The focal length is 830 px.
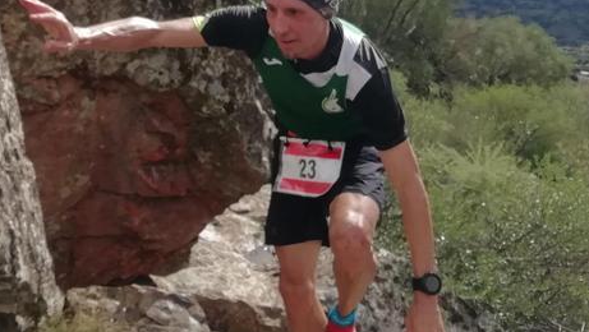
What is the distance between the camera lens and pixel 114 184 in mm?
7254

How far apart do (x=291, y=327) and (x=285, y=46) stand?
6.28ft

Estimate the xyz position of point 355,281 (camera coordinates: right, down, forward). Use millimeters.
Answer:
(345, 657, 4829)

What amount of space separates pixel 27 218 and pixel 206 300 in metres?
2.39

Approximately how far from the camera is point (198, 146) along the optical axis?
7.37 metres

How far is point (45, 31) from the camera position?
6.37 metres

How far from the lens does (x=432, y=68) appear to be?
51.6m

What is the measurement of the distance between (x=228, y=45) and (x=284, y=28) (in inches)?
22.2

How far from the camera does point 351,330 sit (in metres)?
5.00

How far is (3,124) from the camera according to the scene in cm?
470

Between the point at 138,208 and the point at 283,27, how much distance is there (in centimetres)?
321

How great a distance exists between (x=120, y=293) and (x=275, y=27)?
7.72 ft

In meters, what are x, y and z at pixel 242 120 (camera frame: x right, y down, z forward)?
(-0.46, -0.40, 7.28)

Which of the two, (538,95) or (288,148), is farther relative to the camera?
(538,95)

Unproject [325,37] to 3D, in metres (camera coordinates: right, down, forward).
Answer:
(0.18, -0.75, 4.82)

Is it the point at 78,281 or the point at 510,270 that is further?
the point at 510,270

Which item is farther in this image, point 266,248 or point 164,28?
point 266,248

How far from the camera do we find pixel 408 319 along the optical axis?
487 centimetres

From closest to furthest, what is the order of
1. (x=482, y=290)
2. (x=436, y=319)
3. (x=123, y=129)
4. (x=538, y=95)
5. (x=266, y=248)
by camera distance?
(x=436, y=319) → (x=123, y=129) → (x=266, y=248) → (x=482, y=290) → (x=538, y=95)

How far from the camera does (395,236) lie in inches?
553

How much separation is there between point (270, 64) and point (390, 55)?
4487 cm

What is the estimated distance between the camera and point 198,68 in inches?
272

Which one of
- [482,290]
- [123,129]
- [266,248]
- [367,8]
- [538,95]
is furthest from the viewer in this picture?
[367,8]
